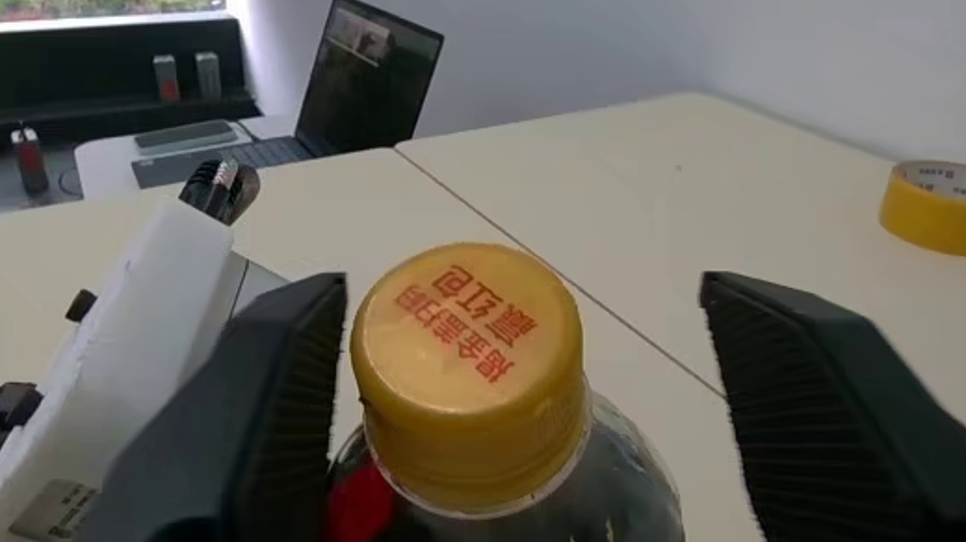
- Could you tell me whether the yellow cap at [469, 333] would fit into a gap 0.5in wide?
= no
